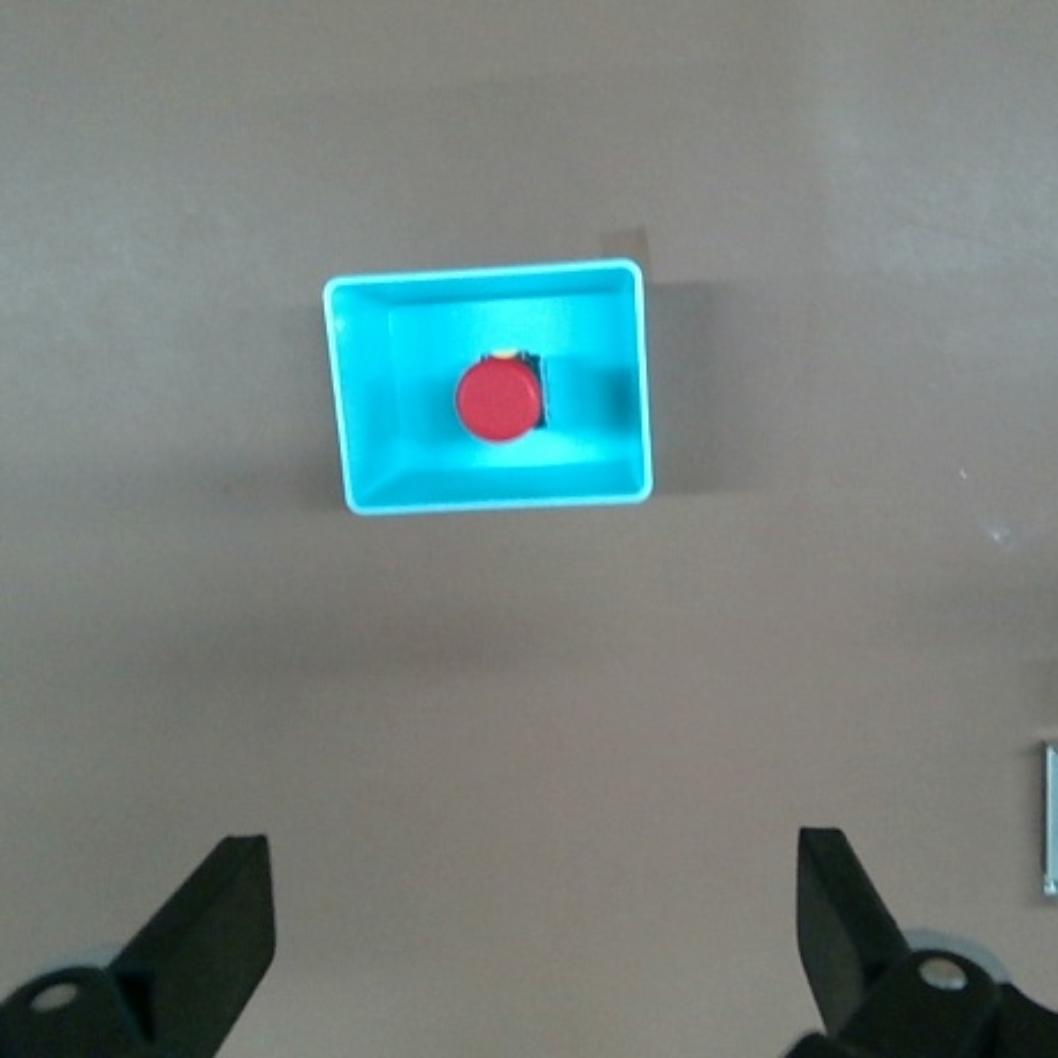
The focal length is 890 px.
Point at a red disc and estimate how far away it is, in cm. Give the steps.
Pixel: (500, 399)
Edge pixels: (500, 353), (500, 442)
Size in the image = 442 - 353 = 89 px
True size ~ 4.0 cm
Distance = focal length * true size / size in the image = 890 * 4.0 / 89 = 40.0 cm
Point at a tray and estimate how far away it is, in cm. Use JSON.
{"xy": [371, 417], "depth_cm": 44.4}
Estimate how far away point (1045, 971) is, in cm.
52.7
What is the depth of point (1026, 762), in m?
0.502
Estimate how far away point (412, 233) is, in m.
0.460
